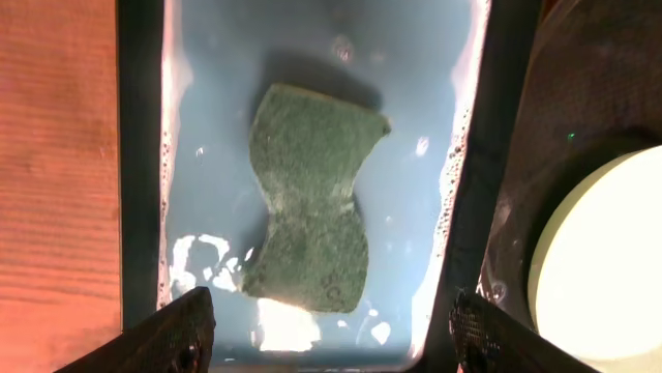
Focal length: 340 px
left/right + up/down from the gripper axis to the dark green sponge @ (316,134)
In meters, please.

0.008m left, then 0.023m up.

